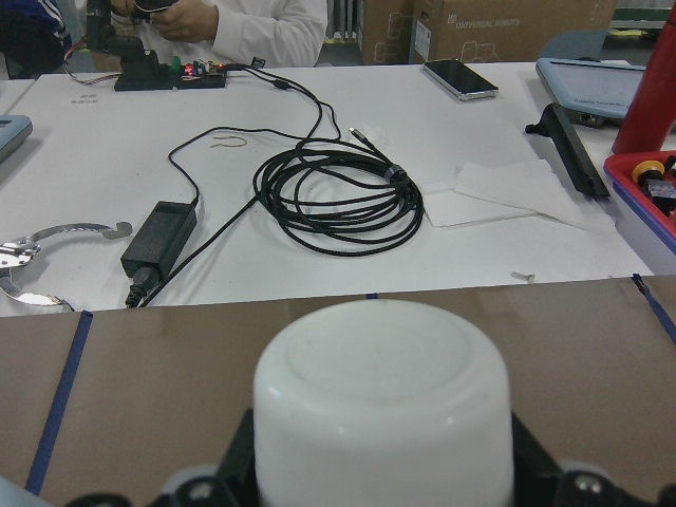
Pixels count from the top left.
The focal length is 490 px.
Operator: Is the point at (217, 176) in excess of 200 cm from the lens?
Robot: no
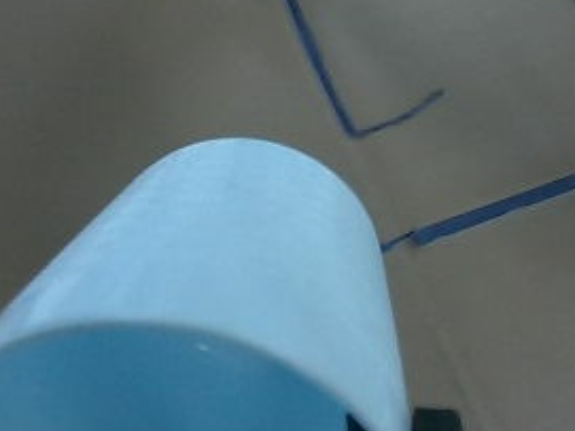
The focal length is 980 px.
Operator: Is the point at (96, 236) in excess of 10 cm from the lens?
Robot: yes
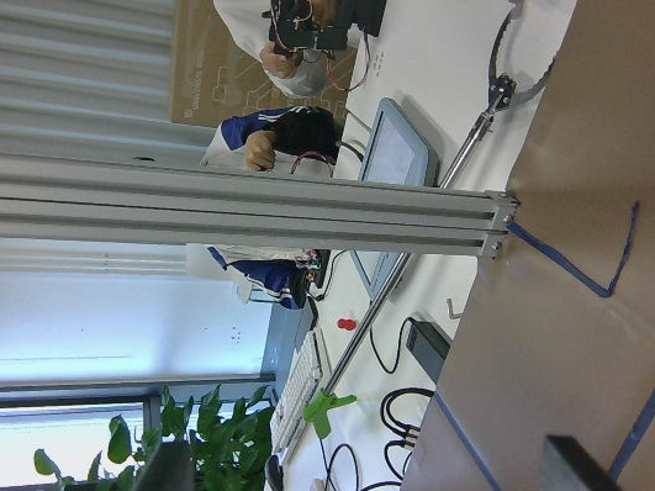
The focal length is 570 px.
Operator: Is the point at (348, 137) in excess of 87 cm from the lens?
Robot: yes
